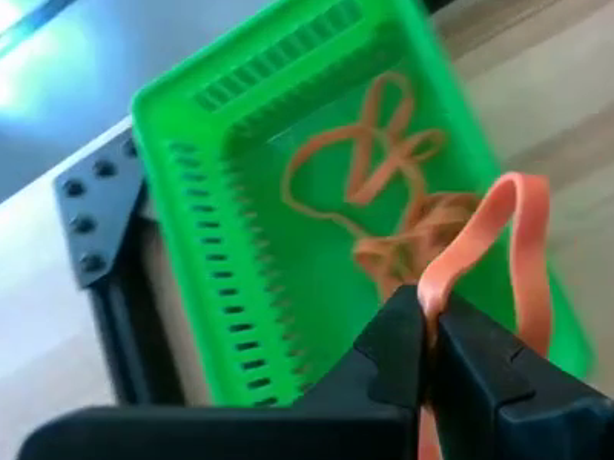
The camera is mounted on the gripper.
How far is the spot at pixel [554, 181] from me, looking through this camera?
6.9 in.
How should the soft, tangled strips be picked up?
Pinch one loop and lift gently.
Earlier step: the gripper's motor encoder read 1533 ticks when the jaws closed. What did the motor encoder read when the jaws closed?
It read 1533 ticks.
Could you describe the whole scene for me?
A green plastic basket with slotted sides sits on a light wood-look surface, with a tangle of orange bands inside it. In the foreground, black gripper fingers hold another looped orange band. A black metal bracket with bolts and a grey surface are visible on the left.
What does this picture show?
It shows a black gripper holding an orange strip above a green basket that has more orange strips in it.
